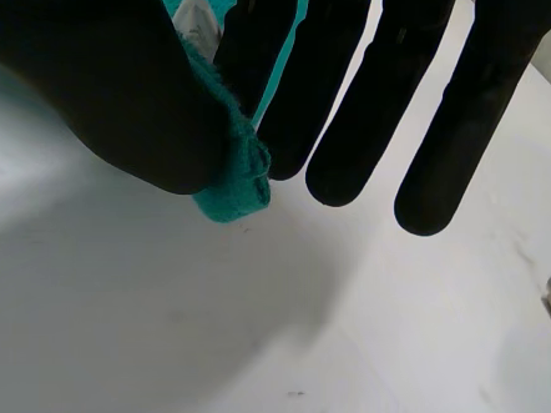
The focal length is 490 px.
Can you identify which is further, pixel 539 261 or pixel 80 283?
pixel 539 261

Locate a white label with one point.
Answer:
(196,18)

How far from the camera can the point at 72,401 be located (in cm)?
11.7

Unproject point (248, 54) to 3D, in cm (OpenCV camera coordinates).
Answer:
(-0.7, -3.9, 12.8)

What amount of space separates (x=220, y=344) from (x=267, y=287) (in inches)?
1.18

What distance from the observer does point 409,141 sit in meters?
0.29

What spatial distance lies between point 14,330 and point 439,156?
0.365 feet

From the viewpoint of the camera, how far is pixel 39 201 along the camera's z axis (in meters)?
0.14

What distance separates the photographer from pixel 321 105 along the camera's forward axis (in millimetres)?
133

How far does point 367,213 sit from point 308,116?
105mm

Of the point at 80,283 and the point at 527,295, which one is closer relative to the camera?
the point at 80,283

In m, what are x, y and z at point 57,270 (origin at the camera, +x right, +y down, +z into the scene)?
(-0.060, 0.017, 0.133)

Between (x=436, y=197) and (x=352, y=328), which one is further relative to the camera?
(x=352, y=328)

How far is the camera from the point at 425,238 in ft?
0.79

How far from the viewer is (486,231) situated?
0.919 ft

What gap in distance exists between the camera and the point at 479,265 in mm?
256

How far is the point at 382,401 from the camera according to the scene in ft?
0.56

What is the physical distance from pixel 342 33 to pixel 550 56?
1.837ft
